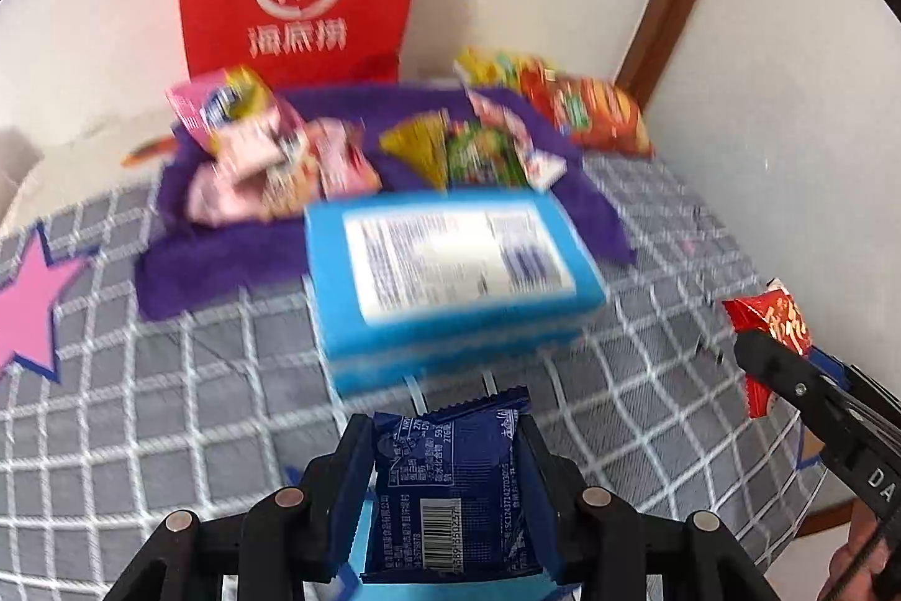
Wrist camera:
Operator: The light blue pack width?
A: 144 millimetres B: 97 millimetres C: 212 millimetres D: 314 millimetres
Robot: B: 97 millimetres
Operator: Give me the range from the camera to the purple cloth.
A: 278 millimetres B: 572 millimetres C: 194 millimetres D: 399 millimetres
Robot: C: 194 millimetres
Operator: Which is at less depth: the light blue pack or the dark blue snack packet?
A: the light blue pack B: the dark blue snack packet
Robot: B: the dark blue snack packet
